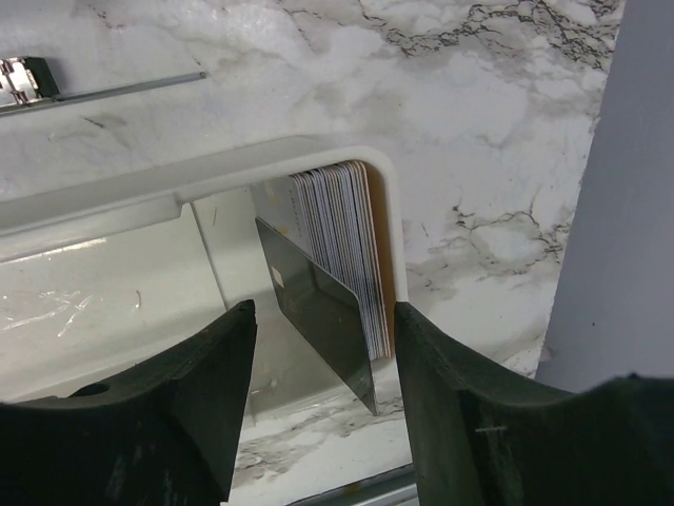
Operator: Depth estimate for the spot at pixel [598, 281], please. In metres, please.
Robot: Around 0.277 m.
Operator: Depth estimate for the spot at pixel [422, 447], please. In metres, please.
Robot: Around 0.099 m.
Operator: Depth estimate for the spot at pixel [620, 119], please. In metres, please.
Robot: Around 0.237 m.
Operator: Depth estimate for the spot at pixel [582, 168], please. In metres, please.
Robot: Around 0.243 m.
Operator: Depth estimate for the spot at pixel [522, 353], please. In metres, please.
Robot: Around 0.298 m.
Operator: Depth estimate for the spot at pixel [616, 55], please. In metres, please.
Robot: Around 0.220 m.
